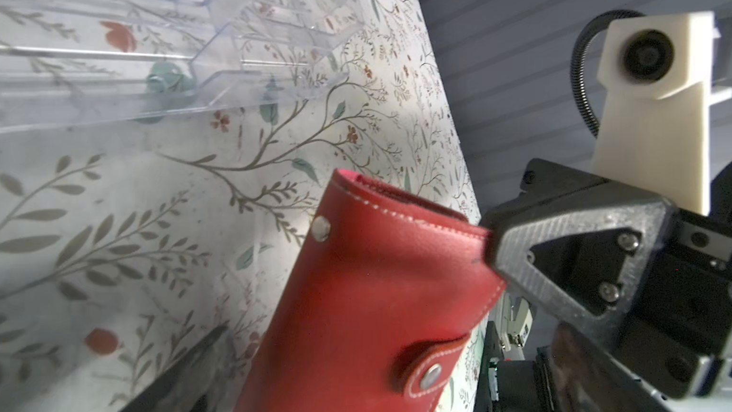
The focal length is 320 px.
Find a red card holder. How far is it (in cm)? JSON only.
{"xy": [392, 290], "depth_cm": 9.7}
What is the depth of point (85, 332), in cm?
9.8
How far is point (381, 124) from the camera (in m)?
0.334
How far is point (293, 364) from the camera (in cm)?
10.0
